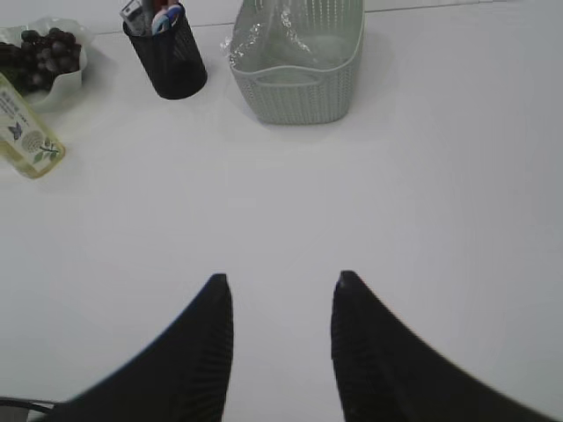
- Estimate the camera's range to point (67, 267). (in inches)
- Approx. 18.8 inches
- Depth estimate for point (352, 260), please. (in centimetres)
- Approx. 42.9 centimetres
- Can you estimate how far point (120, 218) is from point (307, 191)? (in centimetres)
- Approx. 21.9 centimetres
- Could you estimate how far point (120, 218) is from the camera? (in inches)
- Approx. 19.9 inches
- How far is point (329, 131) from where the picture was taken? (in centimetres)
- Approx. 53.3 centimetres
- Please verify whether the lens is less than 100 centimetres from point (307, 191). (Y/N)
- Y
